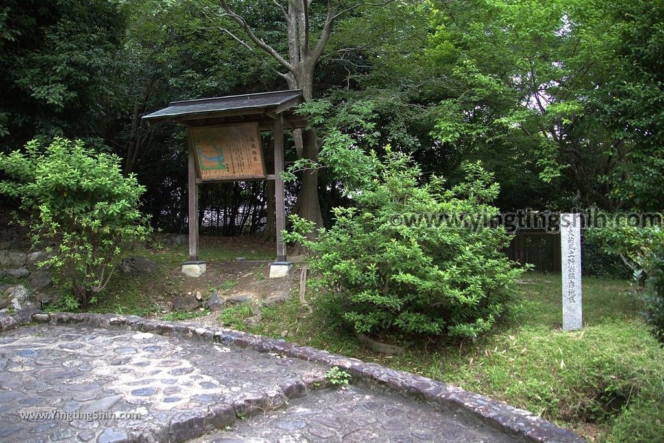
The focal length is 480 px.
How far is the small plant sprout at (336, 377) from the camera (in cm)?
486.7
